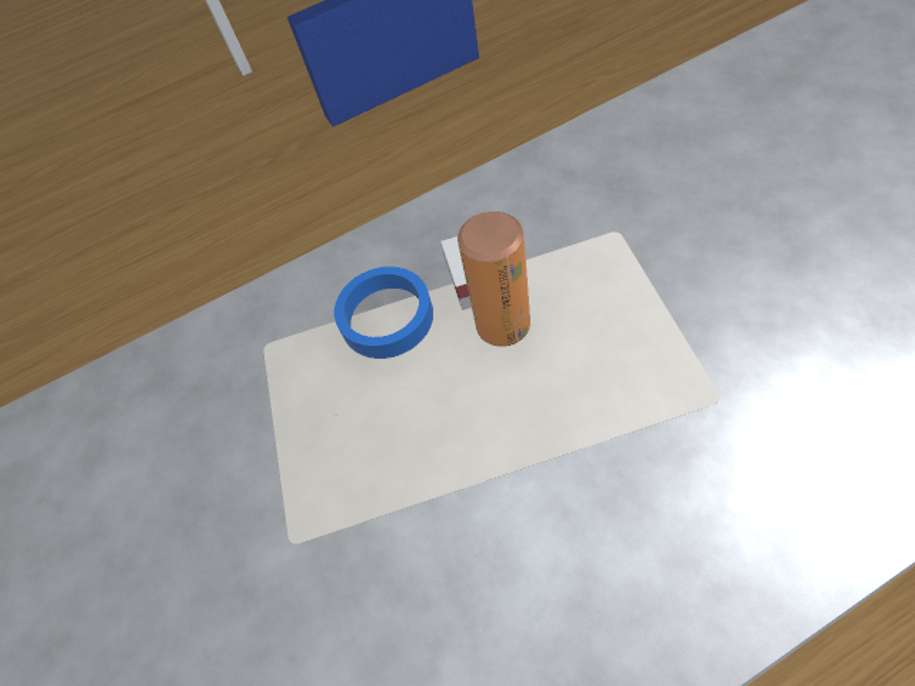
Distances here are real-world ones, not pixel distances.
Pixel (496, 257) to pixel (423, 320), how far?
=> ~138 millimetres
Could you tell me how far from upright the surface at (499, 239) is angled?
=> ~90 deg
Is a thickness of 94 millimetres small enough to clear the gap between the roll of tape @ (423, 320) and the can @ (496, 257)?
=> No
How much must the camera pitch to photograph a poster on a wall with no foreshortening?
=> ~57 deg
